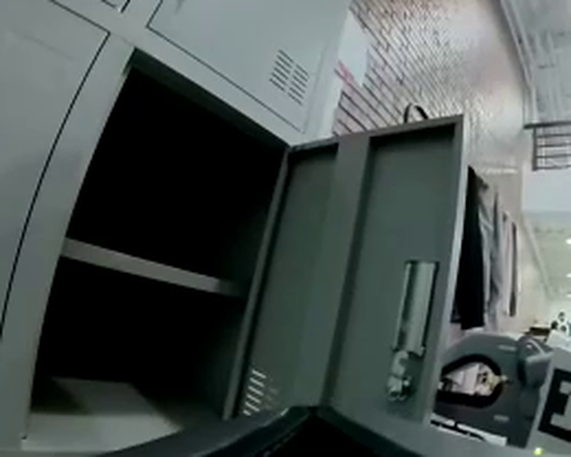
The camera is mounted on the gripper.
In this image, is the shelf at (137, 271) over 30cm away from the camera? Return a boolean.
True
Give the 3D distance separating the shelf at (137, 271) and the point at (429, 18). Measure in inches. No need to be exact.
~101in
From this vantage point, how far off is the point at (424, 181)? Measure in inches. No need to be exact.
~14in
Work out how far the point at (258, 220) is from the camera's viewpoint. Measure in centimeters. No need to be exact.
~51cm
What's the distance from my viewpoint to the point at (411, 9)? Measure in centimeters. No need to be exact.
~186cm
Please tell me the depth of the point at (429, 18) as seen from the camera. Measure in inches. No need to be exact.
~80in
